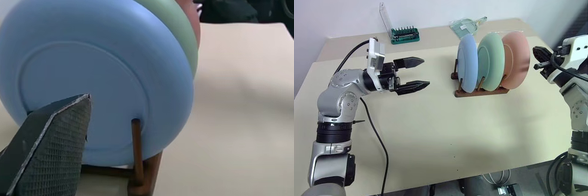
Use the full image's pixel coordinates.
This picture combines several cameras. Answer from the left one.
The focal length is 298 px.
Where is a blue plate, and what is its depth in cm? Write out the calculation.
Location: (91, 72)
Opposite edges: (5, 19), (182, 126)
Size in the image = √((182 − 5)² + (126 − 19)²) = 207 px
Actual size ≈ 17.6 cm
Depth = focal length × actual size / size in the image = 298 × 17.6 / 207 = 25.3 cm
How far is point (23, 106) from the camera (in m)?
0.27
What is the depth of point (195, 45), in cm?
32.0
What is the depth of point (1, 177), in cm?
5.8
